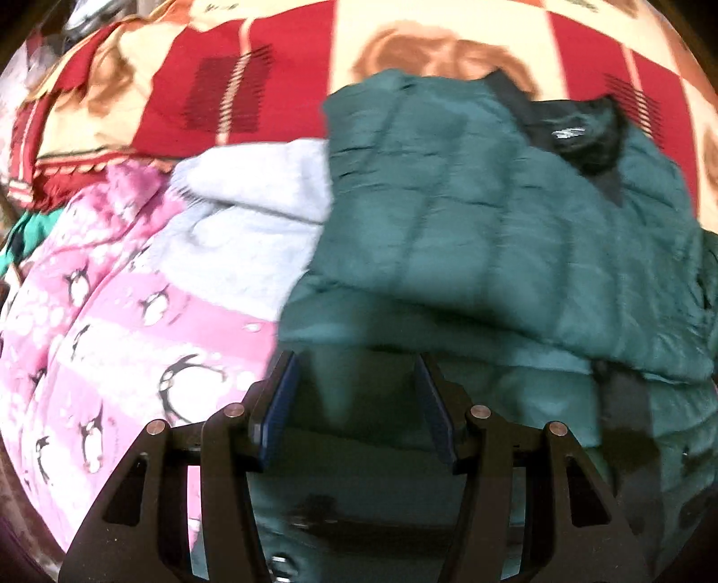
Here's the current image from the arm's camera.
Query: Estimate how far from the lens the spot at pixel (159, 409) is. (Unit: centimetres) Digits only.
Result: 14.2
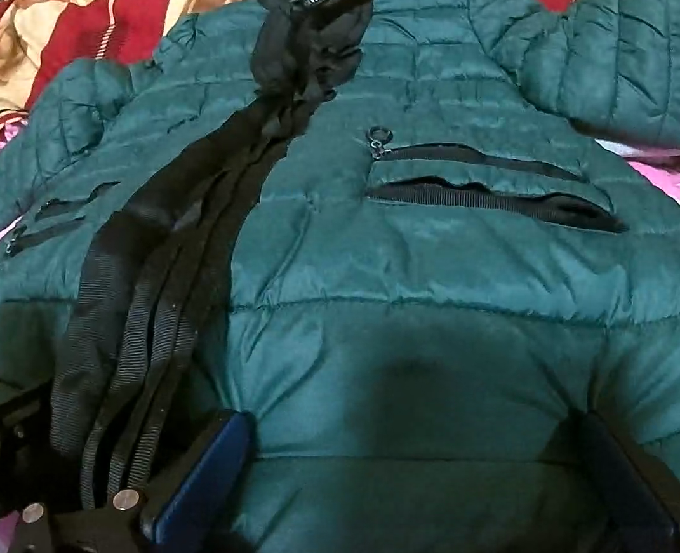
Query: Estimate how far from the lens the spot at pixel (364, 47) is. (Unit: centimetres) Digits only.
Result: 33.9
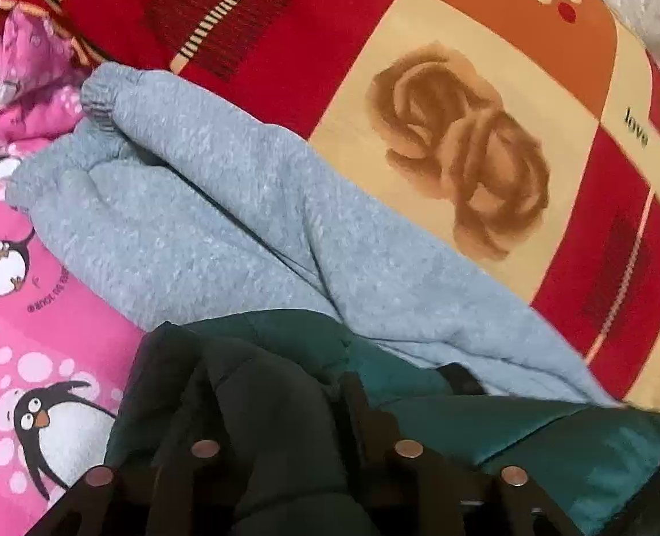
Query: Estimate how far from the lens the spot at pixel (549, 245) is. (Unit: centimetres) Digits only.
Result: 31.8
